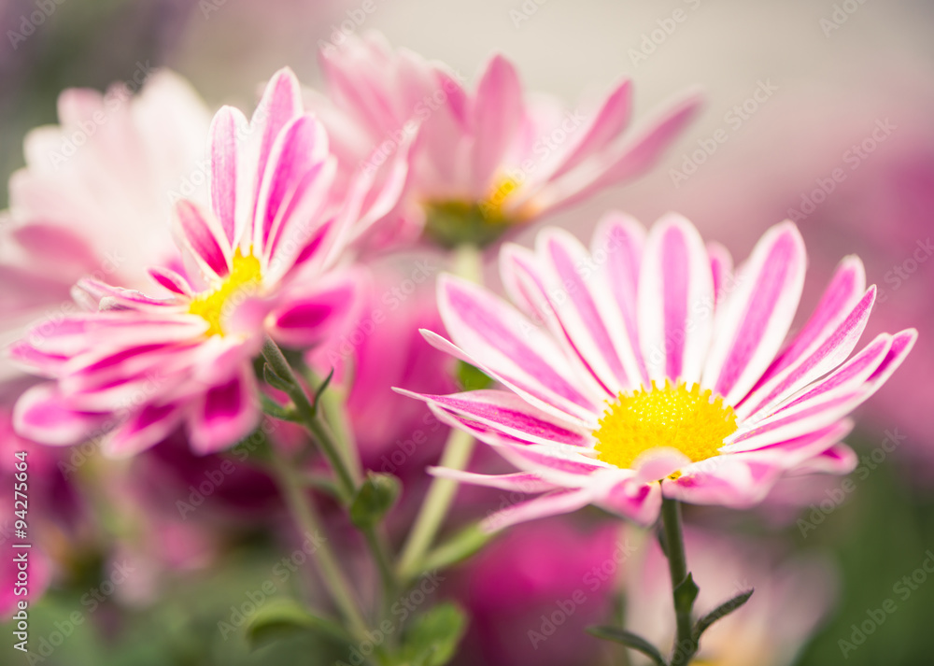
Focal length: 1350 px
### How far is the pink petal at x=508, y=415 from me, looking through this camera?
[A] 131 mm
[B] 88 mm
A

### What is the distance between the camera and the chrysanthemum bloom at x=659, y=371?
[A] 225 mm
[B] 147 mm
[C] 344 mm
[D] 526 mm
B

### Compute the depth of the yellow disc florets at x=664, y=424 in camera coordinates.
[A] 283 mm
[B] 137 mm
B

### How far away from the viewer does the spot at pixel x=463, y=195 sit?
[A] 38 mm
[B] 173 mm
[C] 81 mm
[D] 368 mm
B

